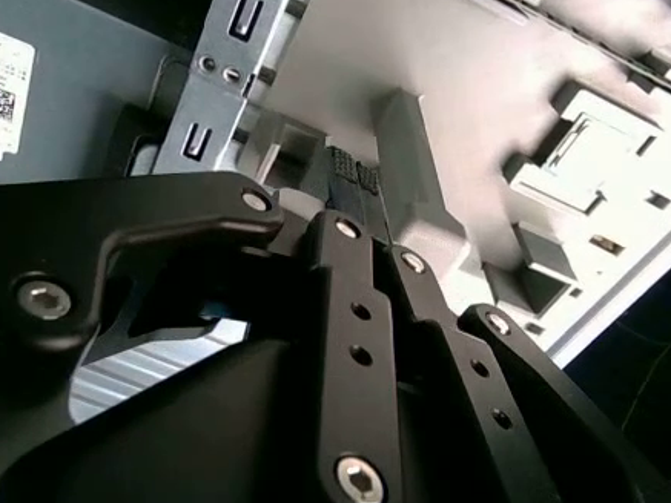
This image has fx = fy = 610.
Relative to the camera, pixel (131,241) sits at a depth of 9.1 cm.
Pixel (258,417) sits 7.7 cm from the camera.
Between pixel (94,126) and pixel (611,373), the one lying at greater depth is pixel (611,373).
